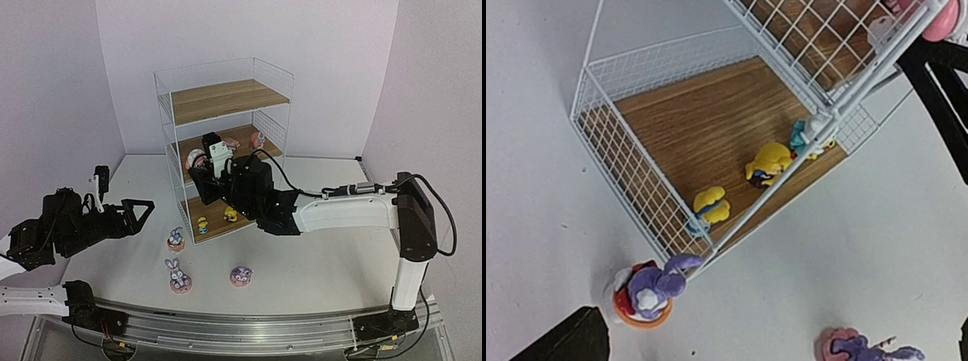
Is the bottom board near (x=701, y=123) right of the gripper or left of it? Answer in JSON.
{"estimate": "left"}
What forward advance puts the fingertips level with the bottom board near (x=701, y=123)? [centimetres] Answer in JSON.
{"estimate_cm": 35.7}
